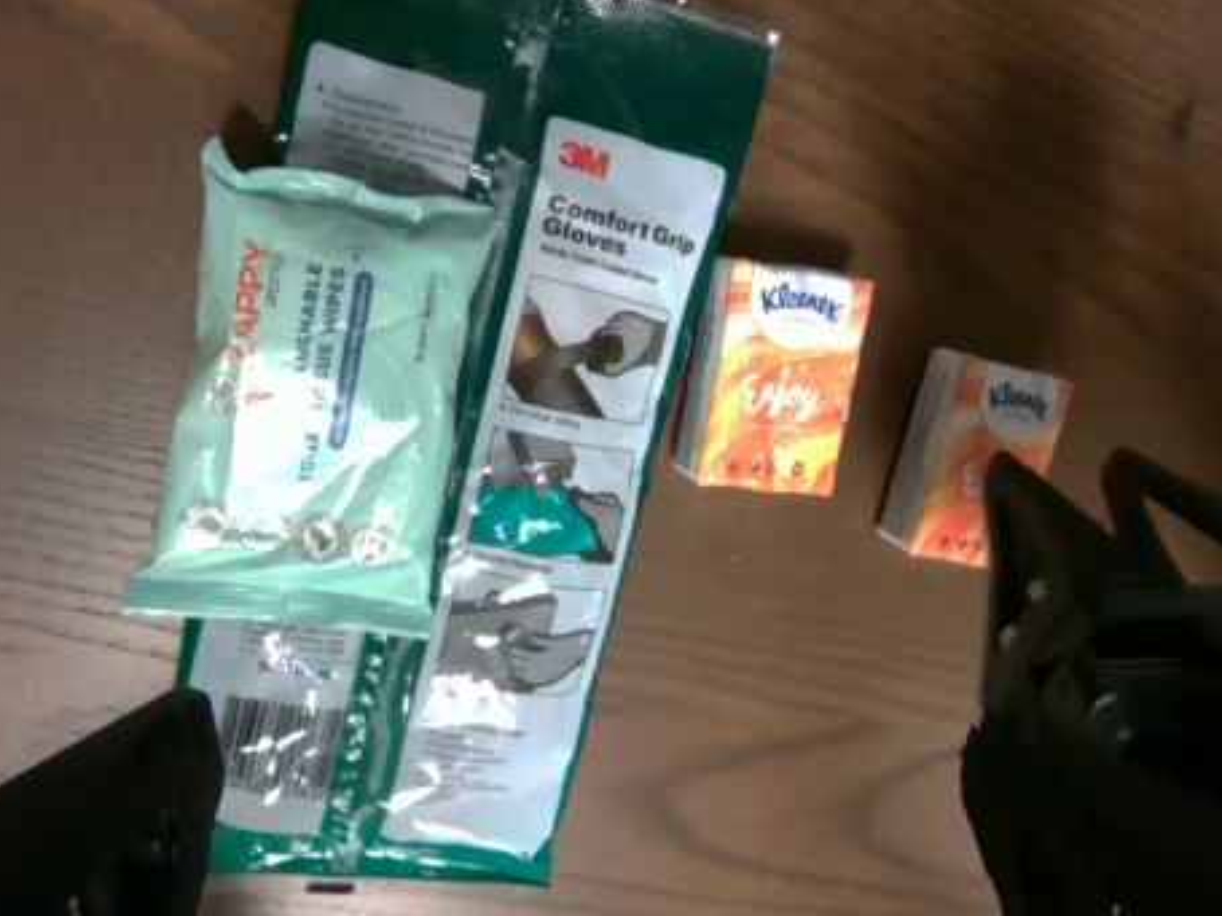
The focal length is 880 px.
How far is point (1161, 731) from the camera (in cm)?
19.7
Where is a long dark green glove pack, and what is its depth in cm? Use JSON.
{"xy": [506, 81], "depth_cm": 24.9}
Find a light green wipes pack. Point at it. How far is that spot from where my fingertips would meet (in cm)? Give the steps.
Where the fingertips would meet: at (580, 743), depth ≈ 9.5 cm
Light green wipes pack: at (339, 269), depth ≈ 22.6 cm
Ahead = object depth - fingertip depth = 22.6 - 9.5 = 13.1 cm
Right of the fingertips ≈ -6.4 cm
Down from the fingertips ≈ -7.6 cm
Straight-line distance = √(ahead² + right² + down²) = √(13.1² + (-6.4)² + (-7.6)²) = 16.4 cm
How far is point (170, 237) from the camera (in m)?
0.24
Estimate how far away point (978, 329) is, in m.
0.33
